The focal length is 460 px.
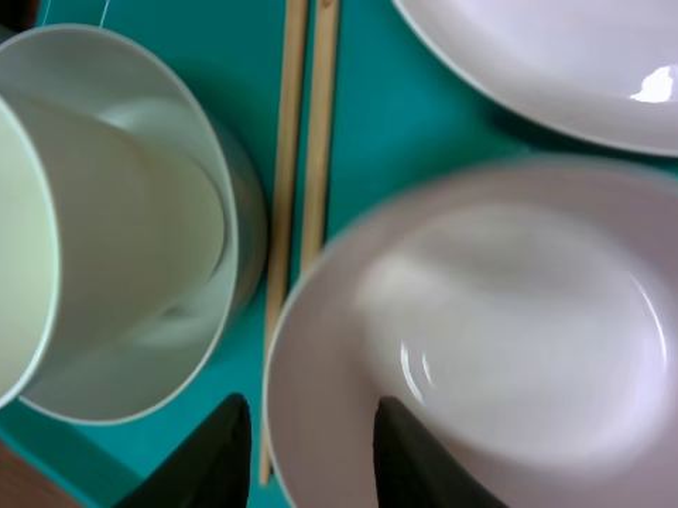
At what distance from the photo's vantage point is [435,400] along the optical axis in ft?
0.476

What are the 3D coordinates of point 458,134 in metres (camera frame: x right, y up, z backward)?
(0.037, 0.038, -0.147)

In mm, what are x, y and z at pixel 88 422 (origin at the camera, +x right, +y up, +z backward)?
(-77, -52, -136)

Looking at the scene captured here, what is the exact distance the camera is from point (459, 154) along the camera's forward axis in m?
0.147

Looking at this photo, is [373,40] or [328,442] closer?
[328,442]

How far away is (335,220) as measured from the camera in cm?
16.0

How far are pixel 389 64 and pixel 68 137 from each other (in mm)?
100

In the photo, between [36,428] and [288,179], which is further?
[36,428]

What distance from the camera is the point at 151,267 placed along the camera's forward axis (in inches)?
4.44

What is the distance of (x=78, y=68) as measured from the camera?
0.481 feet

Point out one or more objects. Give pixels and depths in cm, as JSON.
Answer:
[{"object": "small white dish", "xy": [512, 325], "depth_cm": 13.8}, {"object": "chopsticks", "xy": [318, 168], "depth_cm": 15.5}]

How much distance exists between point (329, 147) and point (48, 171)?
0.094 m

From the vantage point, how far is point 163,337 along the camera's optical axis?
0.166 meters

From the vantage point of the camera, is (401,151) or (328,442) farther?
(401,151)

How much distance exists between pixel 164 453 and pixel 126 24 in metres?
0.176

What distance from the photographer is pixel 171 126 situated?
0.533ft

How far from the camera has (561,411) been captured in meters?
0.141

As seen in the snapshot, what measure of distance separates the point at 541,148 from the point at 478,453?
0.312 feet
